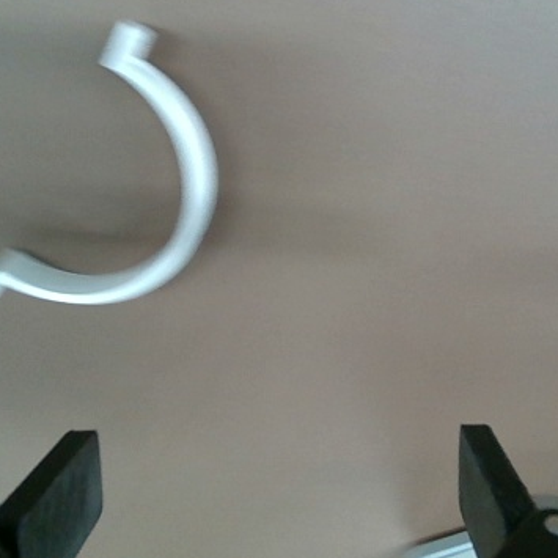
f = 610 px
[request] Exercise: find the lateral displacement from the fingertips to the curved white clip. [centimetres] Round it.
[reply] Left: 18 cm
[request] What distance is the curved white clip from the camera at? [centimetres] Round it.
[reply] 37 cm
